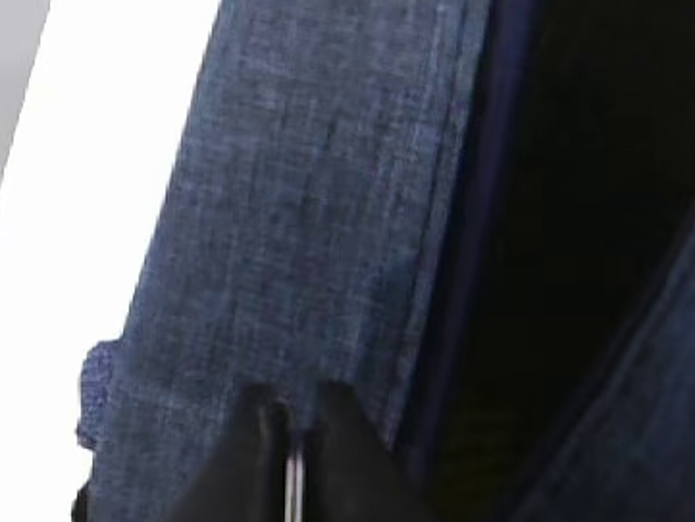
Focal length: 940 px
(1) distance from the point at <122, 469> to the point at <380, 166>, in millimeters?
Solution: About 68mm
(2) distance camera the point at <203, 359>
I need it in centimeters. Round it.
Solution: About 15cm
